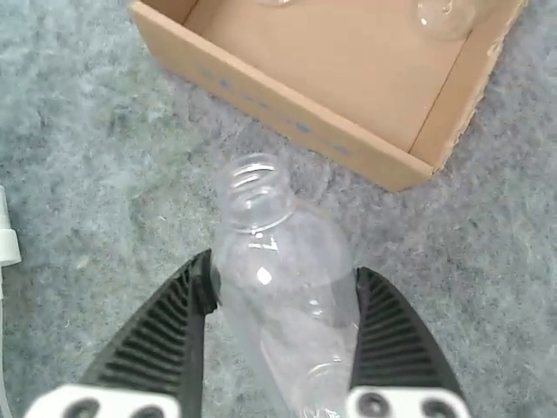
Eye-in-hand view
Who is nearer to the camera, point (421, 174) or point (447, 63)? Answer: point (421, 174)
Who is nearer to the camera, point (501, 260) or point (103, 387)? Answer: point (103, 387)
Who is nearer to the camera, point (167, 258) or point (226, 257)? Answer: point (226, 257)
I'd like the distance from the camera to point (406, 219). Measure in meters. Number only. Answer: 0.229
